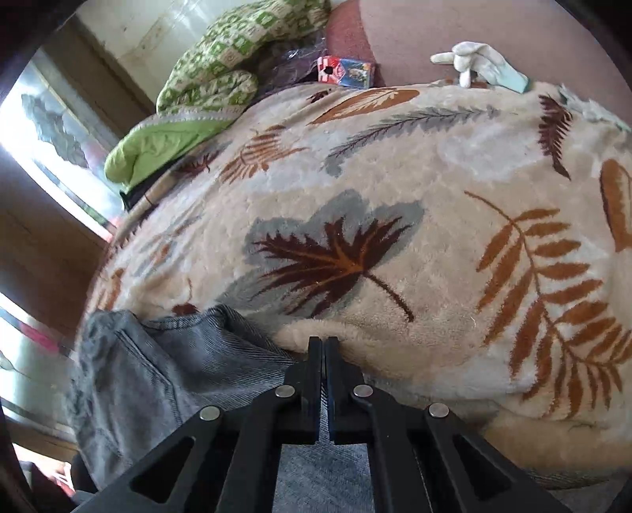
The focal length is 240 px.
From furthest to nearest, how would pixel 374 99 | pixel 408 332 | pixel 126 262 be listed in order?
pixel 126 262 → pixel 374 99 → pixel 408 332

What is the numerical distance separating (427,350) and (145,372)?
0.189m

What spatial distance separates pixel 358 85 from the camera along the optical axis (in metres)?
0.335

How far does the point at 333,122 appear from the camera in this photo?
281 millimetres

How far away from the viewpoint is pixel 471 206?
0.481ft

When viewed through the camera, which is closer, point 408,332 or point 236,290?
point 408,332

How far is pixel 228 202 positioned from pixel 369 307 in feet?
0.692

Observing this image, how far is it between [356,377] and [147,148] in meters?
0.575

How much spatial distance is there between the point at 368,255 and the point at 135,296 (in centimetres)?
26.2

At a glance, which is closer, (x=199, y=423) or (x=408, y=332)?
(x=199, y=423)

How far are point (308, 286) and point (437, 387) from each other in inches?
4.04

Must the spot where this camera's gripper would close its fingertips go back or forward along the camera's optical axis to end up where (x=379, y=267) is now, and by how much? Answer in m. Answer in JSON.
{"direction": "forward", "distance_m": 0.022}

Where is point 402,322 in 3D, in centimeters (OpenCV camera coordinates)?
(4.5, 2.4, 12.8)

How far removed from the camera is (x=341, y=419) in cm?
6.5

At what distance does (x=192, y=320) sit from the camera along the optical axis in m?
0.159

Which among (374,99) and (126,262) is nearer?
(374,99)

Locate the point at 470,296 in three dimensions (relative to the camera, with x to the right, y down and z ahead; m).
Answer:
(0.086, 0.010, 0.120)

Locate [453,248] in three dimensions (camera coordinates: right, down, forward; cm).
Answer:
(8.5, -2.0, 13.8)

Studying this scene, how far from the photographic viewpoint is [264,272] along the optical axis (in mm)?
186

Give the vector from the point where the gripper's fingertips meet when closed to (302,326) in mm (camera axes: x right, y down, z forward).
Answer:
(-11, -9, 8)

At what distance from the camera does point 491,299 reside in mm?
114

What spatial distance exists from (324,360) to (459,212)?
0.445 feet

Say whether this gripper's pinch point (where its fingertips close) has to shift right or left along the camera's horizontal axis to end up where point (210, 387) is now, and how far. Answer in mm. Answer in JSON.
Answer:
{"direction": "left", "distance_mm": 69}

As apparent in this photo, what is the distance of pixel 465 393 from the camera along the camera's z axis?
93 mm

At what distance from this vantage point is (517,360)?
0.088 meters

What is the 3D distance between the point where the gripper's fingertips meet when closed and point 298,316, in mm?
31

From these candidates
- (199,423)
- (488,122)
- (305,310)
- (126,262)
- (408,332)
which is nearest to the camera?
(199,423)
